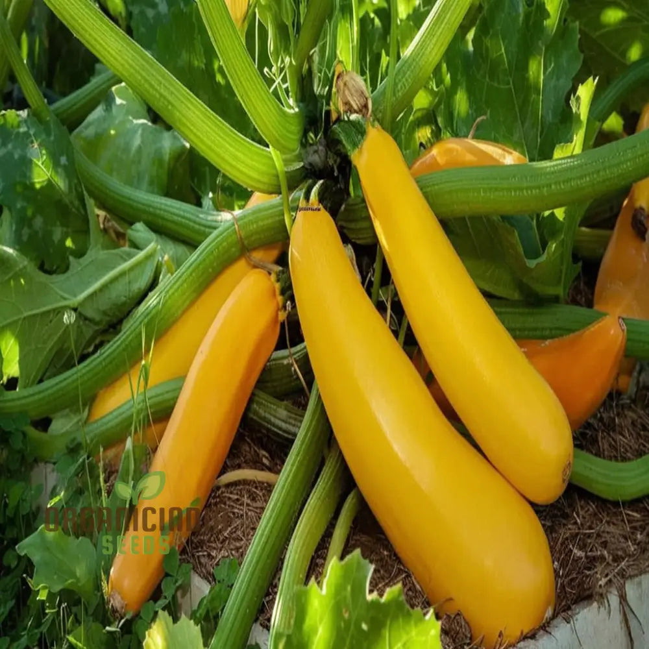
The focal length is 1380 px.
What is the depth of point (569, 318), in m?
0.807
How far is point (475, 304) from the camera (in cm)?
71.2
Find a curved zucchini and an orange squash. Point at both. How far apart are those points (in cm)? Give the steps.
Curved zucchini: pixel (465, 331), depth: about 70.4 cm
Orange squash: pixel (199, 435), depth: about 76.6 cm
Difference across the image: about 15.2 cm
Depth difference = 76.6 - 70.4 = 6.2 cm
Straight-line distance = sqrt(difference across the image^2 + depth difference^2) = sqrt(15.2^2 + 6.2^2) = 16.4 cm
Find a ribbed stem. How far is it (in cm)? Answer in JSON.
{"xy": [306, 540], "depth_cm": 72.6}
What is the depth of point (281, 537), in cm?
73.7
